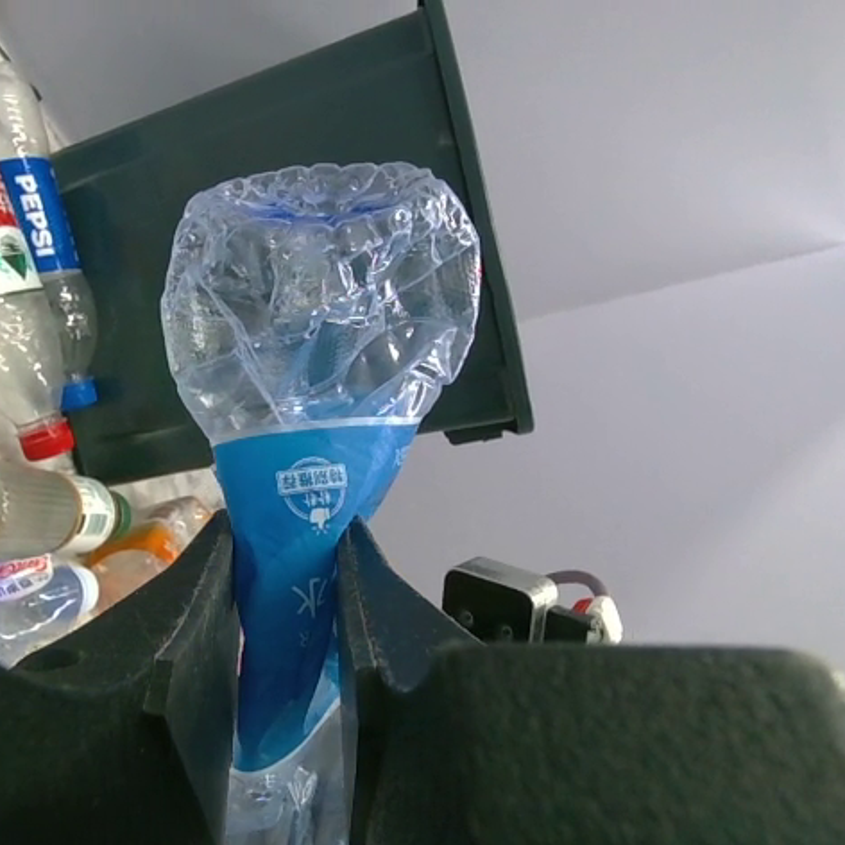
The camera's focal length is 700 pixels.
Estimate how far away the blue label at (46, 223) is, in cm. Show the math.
Actual size ≈ 7.6 cm
Edge pixels: (21, 158), (63, 268)
Size in pixels = √((63 - 21)² + (268 - 158)²) = 118 px
Distance = focal length · actual size / size in pixels = 700 · 7.6 / 118 = 45.1 cm
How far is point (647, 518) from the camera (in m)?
0.91
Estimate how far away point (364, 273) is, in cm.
14.1
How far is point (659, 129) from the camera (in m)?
0.77
